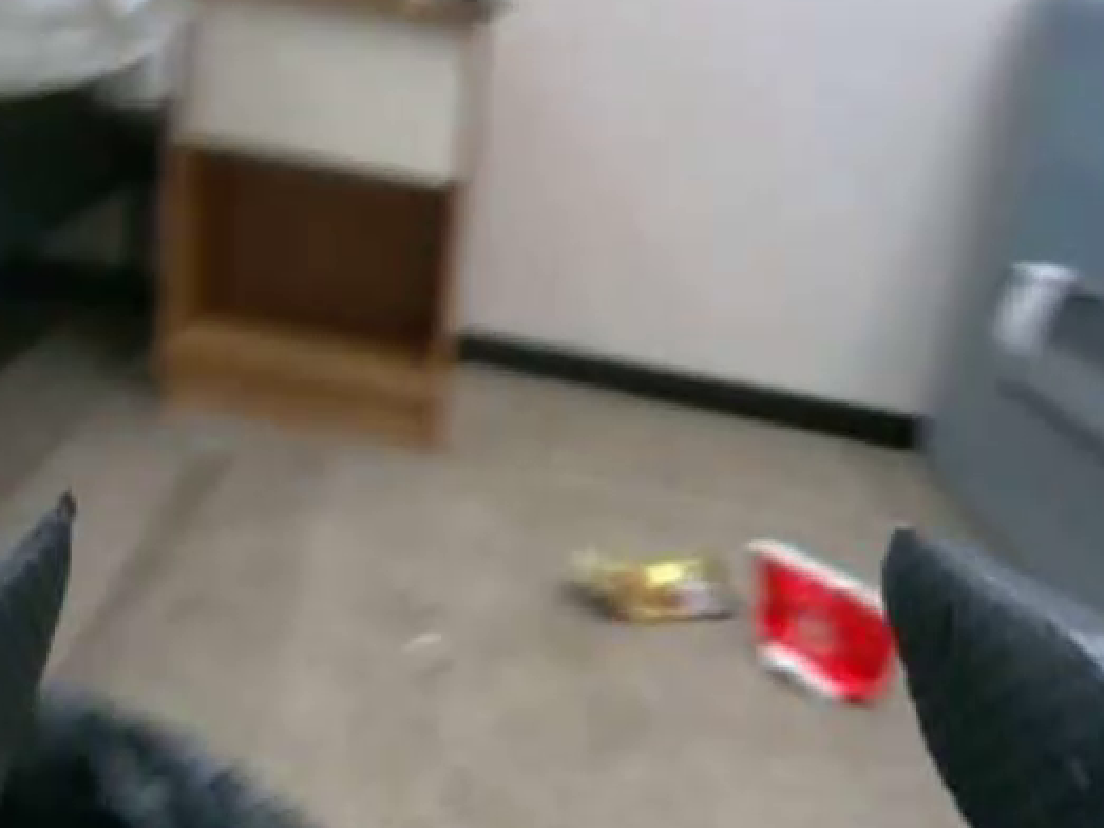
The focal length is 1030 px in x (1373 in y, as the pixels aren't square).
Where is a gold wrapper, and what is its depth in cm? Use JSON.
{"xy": [674, 588], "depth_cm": 117.2}
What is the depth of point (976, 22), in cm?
160.1
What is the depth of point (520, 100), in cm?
168.2
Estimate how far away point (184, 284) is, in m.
1.420
